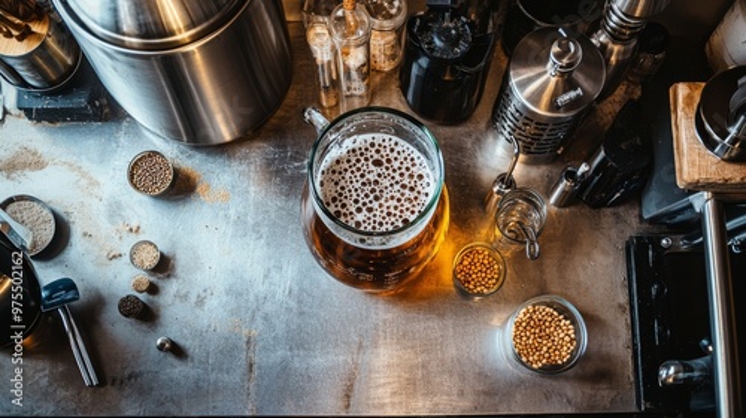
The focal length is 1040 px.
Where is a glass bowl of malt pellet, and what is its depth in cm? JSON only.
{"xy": [545, 335], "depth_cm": 111.1}
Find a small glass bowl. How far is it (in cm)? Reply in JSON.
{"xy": [563, 312], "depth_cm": 112.1}
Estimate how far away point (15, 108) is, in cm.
119.2
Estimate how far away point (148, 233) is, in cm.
115.3
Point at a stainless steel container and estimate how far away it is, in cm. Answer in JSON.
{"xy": [546, 91], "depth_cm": 105.3}
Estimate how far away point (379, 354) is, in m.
1.118
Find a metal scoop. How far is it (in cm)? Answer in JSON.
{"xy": [60, 303], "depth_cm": 108.5}
